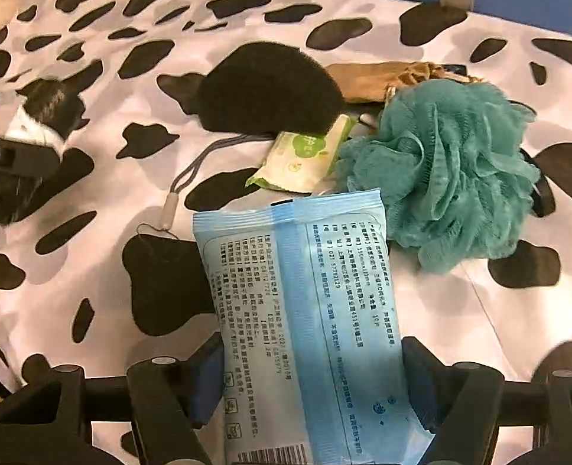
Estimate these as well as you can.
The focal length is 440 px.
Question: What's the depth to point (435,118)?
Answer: Around 8 in

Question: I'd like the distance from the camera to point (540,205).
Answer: Around 11 in

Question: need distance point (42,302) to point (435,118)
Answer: Around 12 in

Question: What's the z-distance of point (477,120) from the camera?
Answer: Around 8 in

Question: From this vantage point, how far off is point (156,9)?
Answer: Around 25 in

